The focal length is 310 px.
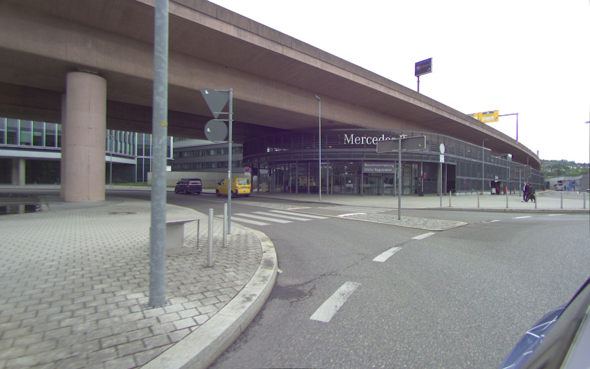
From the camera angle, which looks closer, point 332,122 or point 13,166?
point 332,122

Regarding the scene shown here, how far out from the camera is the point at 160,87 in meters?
3.38

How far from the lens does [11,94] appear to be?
88.1 ft

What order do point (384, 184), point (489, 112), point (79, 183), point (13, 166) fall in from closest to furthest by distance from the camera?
point (79, 183) < point (384, 184) < point (13, 166) < point (489, 112)

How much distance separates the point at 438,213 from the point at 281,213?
310 inches

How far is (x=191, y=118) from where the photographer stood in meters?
37.4

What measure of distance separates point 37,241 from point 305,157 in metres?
29.5

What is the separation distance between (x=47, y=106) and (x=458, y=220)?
34598mm

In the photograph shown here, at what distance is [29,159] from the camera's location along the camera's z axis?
5755 cm

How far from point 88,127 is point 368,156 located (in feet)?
83.6

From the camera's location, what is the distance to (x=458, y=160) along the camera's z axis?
129ft

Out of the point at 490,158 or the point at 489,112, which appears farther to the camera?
the point at 489,112

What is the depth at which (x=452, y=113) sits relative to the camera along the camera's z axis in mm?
41658

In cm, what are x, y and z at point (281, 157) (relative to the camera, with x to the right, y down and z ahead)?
(-122, -274, 3669)

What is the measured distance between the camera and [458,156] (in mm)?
39389

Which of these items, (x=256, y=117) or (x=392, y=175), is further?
(x=392, y=175)

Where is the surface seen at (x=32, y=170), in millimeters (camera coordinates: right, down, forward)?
(-49177, -1842, 58043)

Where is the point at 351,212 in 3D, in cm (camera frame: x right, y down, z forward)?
(286, 143, 1436)

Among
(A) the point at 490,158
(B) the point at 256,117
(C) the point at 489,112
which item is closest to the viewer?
(B) the point at 256,117

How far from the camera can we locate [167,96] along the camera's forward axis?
134 inches

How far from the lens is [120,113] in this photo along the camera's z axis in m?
32.4

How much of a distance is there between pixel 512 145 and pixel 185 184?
73.9 m

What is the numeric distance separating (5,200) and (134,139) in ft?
159
